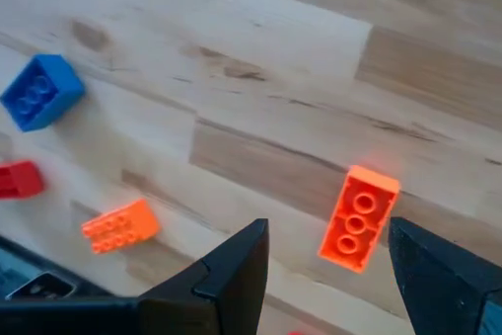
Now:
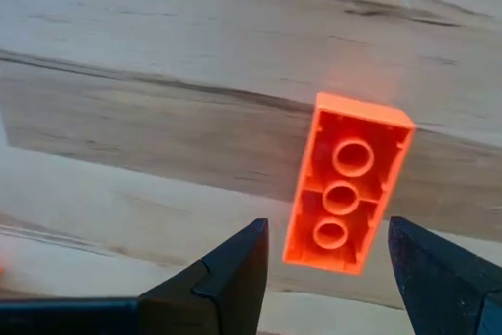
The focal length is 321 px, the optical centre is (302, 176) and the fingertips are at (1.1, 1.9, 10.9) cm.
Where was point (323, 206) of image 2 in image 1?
[345, 227]
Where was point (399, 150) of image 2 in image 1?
[389, 204]
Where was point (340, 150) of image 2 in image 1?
[358, 198]
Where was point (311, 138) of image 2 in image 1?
[343, 189]
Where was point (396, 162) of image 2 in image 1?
[388, 210]
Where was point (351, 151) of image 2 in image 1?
[363, 199]
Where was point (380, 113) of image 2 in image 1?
[382, 182]
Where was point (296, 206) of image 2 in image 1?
[330, 224]
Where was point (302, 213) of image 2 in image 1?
[333, 229]
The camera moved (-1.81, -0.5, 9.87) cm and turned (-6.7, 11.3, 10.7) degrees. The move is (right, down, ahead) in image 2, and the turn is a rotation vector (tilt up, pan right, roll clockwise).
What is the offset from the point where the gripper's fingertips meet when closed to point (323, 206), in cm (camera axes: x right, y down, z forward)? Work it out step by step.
In image 1: (345, 227)
Lens distortion: small
Without the rotation = (345, 227) rotated by (6.7, -11.3, -10.7) degrees = (287, 186)
Shift in x = 287 - 323 = -36 px
Pixels from centre = 287 - 302 = -15 px
Depth = (focal length * move right - pixels from centre * move ahead) / shift = (321 * (-1.81) - (-15) * 9.87) / (-36) = (-581.01 - (-148.05)) / (-36) = -432.96 / (-36) = 12.0 cm
Right of the camera = (x - centre x) * depth / focal length = (323 - 302) * 12.0 / 321 = 0.8 cm
Down from the camera = (y - centre y) * depth / focal length = (206 - 176) * 12.0 / 321 = 1.1 cm
From the fingertips = (right, down, depth) - fingertips = (0.8, 1.1, 12.0) - (1.1, 1.9, 10.9) = (-0.3, -0.8, 1.1) cm
Would closing now pinch that exact spot? maybe
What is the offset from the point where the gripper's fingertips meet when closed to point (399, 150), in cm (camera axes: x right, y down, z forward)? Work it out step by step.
In image 1: (389, 204)
Lens distortion: small
Without the rotation = (389, 204) rotated by (6.7, -11.3, -10.7) degrees = (324, 156)
Shift in x = 324 - 399 = -75 px
Pixels from centre = 324 - 302 = 22 px
Depth = (focal length * move right - pixels from centre * move ahead) / shift = (321 * (-1.81) - 22 * 9.87) / (-75) = (-581.01 - 217.14) / (-75) = -798.15 / (-75) = 10.6 cm
Right of the camera = (x - centre x) * depth / focal length = (399 - 302) * 10.6 / 321 = 3.2 cm
Down from the camera = (y - centre y) * depth / focal length = (150 - 176) * 10.6 / 321 = -0.9 cm
From the fingertips = (right, down, depth) - fingertips = (3.2, -0.9, 10.6) - (1.1, 1.9, 10.9) = (2.1, -2.8, -0.3) cm
Would closing now pinch that exact spot? no
